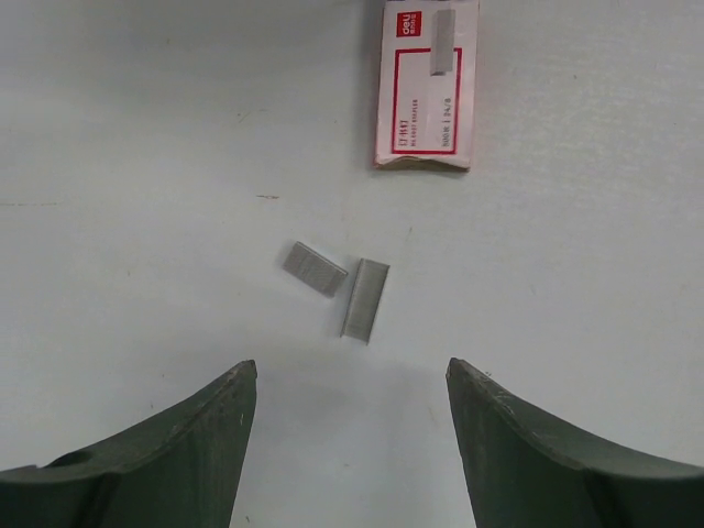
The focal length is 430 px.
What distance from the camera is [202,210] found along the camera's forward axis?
0.20 m

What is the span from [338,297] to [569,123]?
0.390 feet

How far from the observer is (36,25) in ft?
0.66

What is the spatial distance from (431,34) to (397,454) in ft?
0.60

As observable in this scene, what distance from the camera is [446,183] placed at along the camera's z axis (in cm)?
18.0

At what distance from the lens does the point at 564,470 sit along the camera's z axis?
0.07 metres

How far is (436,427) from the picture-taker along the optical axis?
0.19 meters

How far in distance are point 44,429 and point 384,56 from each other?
0.824 ft

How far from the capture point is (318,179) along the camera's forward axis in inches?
7.42

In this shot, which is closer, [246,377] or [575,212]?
[246,377]

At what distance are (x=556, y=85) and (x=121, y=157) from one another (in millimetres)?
194

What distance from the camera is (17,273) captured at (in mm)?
217

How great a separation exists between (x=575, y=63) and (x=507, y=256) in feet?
0.26

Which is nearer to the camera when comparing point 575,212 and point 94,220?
point 575,212

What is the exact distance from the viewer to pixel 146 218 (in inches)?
7.97

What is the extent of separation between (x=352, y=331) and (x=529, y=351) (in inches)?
3.01

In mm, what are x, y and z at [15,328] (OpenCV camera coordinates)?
(-176, 32, 220)

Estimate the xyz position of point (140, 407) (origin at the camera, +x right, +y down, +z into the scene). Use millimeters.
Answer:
(-108, 70, 213)

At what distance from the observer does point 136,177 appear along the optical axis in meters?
0.20

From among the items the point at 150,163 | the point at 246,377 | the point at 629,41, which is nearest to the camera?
the point at 246,377

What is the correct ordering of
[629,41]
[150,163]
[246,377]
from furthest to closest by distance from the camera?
1. [150,163]
2. [629,41]
3. [246,377]

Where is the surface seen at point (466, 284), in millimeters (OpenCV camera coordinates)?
(47, 7, 183)
